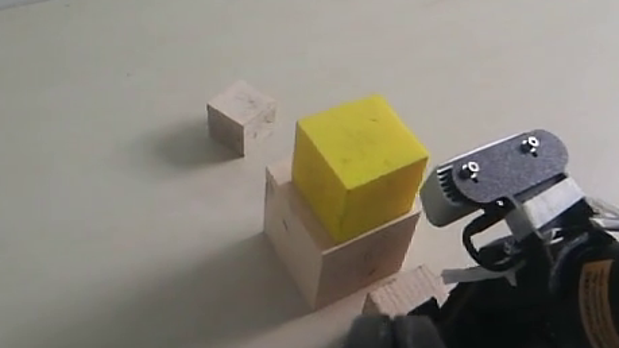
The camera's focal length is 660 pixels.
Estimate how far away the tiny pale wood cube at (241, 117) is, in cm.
54.8
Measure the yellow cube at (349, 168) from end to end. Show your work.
Real size ≈ 8.4 cm
Endpoints: (300, 191), (414, 138)
Size in the image = sqrt((414 - 300)^2 + (191 - 138)^2) = 126 px
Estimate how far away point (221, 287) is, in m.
0.480
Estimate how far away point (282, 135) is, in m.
0.581
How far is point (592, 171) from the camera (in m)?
0.614
